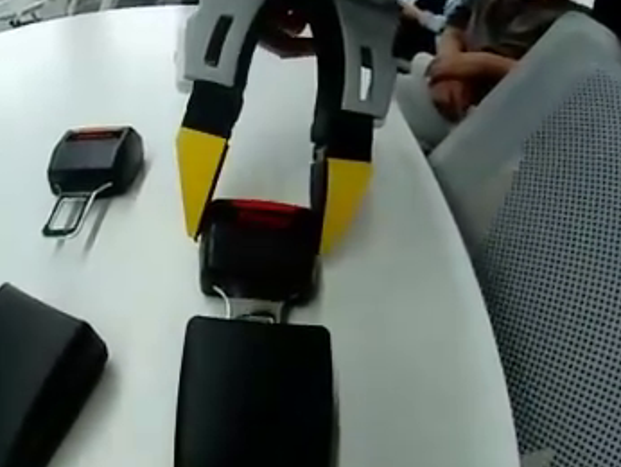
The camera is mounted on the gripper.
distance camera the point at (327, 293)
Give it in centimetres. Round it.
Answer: Roughly 18 cm.
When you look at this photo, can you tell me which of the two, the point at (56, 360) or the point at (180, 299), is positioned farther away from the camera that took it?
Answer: Looks like the point at (180, 299).
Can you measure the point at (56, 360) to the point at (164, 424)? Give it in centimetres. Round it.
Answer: roughly 5 cm
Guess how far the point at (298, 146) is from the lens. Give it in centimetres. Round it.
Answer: Roughly 27 cm from the viewpoint.
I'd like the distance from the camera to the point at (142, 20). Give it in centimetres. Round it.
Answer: Maybe 46 cm.
